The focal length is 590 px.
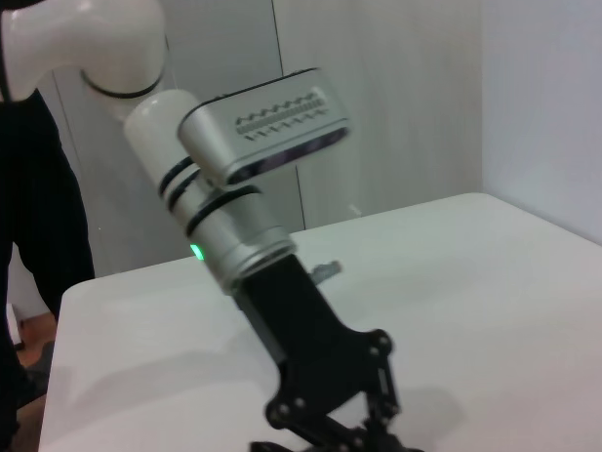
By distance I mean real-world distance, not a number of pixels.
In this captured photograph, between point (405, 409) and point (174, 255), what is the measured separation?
1.690 metres

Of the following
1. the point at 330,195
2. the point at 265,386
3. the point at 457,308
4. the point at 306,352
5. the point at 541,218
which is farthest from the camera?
the point at 330,195

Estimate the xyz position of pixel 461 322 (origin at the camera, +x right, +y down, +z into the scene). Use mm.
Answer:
(149, 90, 551)

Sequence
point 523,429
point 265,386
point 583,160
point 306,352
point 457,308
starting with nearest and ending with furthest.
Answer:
1. point 306,352
2. point 523,429
3. point 265,386
4. point 457,308
5. point 583,160

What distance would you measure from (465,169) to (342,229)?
43.8 centimetres

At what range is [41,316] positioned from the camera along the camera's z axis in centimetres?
195.8

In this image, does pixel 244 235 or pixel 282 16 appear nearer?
pixel 244 235

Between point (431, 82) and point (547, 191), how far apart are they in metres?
0.507

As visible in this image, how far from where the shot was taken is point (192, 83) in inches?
79.26

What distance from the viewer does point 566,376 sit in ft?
1.526

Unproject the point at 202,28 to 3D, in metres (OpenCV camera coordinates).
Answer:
(-0.325, -0.650, 1.966)

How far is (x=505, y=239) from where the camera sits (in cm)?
70.5

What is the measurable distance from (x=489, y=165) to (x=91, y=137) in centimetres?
137.2

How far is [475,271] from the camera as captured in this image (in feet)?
2.099

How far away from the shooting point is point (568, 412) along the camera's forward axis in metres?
0.429

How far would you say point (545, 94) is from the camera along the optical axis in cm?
70.1

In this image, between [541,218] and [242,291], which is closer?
[242,291]

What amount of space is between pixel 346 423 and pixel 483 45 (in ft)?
1.882

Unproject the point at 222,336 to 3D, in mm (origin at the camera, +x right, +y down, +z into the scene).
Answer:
(-77, 108, 581)

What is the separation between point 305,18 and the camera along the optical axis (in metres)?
1.791

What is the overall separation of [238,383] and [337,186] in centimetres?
136.2

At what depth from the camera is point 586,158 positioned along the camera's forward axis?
0.657m

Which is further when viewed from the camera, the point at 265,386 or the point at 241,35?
the point at 241,35
